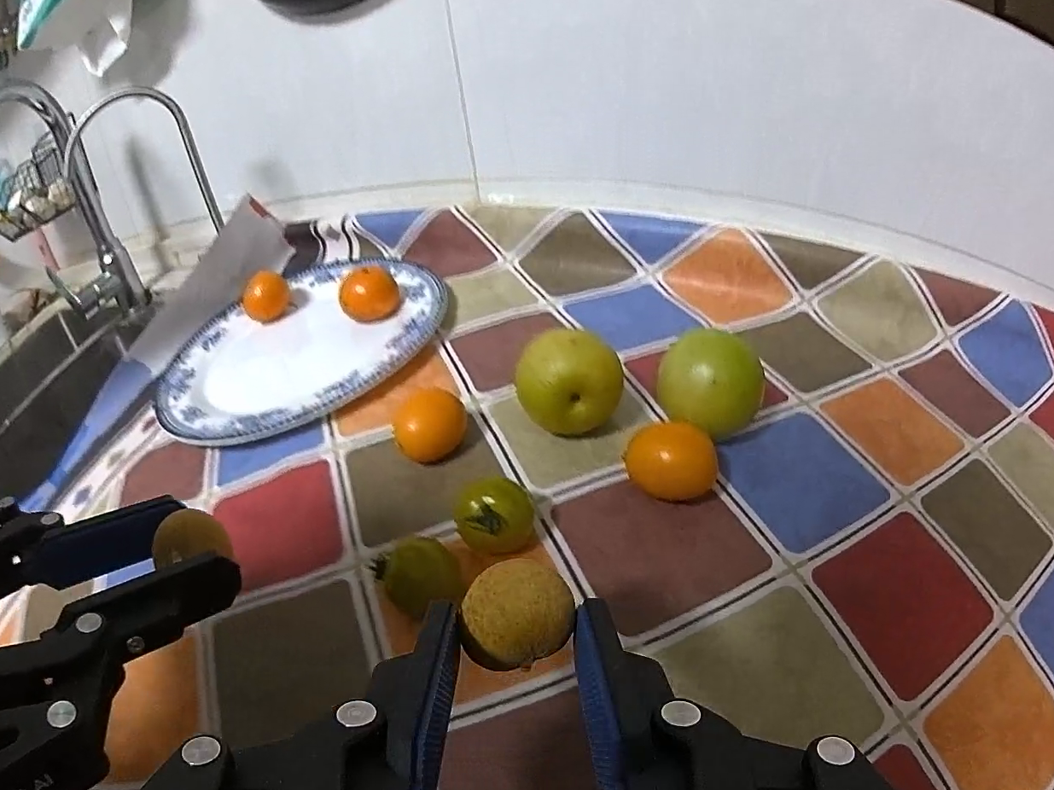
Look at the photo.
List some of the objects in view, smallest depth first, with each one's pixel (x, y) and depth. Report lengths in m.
1. green tomato: [417, 572]; 0.177 m
2. green tomato: [496, 515]; 0.189 m
3. orange tomato: [668, 461]; 0.197 m
4. green apple: [712, 380]; 0.207 m
5. green apple: [568, 381]; 0.218 m
6. orange tomato: [431, 423]; 0.230 m
7. blue and white plate: [240, 379]; 0.322 m
8. orange tomato: [367, 294]; 0.326 m
9. orange tomato: [265, 296]; 0.353 m

